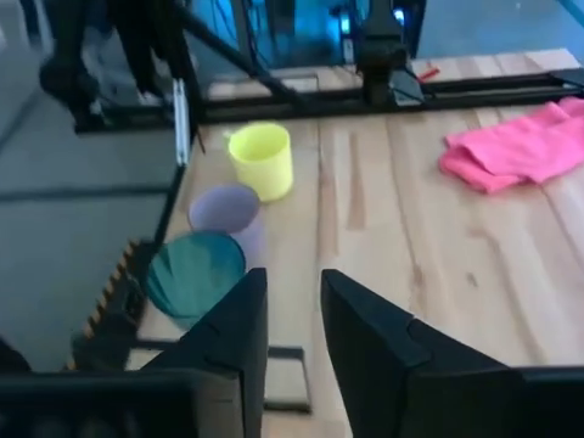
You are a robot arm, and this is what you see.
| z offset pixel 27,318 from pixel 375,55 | 35.6 inches |
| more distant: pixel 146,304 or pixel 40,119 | pixel 40,119 |
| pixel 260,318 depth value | 3.0 inches |
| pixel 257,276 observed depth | 3.8 inches |
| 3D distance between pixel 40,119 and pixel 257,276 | 120.5 inches |
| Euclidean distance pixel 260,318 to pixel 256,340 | 0.3 inches |
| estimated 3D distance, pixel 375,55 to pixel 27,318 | 66.7 inches |
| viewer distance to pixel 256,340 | 2.8 inches |
